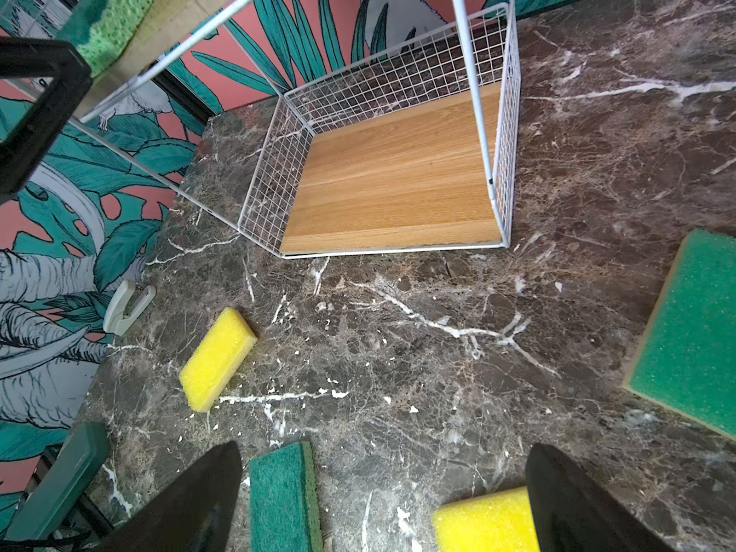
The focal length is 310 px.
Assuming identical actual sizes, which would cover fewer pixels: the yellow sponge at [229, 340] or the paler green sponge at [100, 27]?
the yellow sponge

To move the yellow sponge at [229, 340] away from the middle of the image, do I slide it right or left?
left

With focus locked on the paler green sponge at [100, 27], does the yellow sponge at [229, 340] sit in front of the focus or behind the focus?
behind the focus

